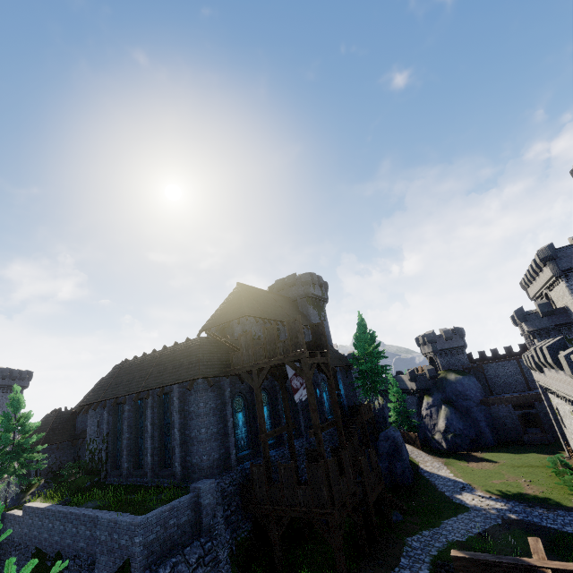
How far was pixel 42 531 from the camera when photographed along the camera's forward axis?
1725cm

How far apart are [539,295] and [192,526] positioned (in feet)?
187

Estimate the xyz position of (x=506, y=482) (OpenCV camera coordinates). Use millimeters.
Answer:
(22165, 19727, 28891)

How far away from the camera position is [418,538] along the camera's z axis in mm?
18891

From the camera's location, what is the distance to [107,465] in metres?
22.3

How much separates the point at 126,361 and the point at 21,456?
399 inches

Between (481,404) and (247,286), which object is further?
(481,404)

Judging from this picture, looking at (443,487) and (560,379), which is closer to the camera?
(560,379)

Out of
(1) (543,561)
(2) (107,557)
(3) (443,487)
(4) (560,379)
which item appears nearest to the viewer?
(1) (543,561)

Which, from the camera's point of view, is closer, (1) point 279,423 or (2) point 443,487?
(1) point 279,423

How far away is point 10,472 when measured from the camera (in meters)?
23.0

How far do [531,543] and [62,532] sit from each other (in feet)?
72.0

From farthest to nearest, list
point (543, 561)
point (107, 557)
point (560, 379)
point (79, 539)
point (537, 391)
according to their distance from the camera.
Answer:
point (537, 391)
point (560, 379)
point (79, 539)
point (107, 557)
point (543, 561)

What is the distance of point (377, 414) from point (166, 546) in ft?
103

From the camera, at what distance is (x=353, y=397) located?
38344 millimetres

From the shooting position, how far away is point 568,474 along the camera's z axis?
2719 centimetres

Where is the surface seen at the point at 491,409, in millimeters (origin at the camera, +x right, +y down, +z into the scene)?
(30459, 18329, 42656)

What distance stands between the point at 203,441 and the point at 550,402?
3963cm

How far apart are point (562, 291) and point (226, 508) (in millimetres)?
45289

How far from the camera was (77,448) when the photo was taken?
3098cm

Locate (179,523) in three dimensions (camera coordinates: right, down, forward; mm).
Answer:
(-5295, 11720, 14180)

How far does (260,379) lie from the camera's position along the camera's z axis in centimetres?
1855

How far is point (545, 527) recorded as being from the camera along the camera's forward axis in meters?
20.6
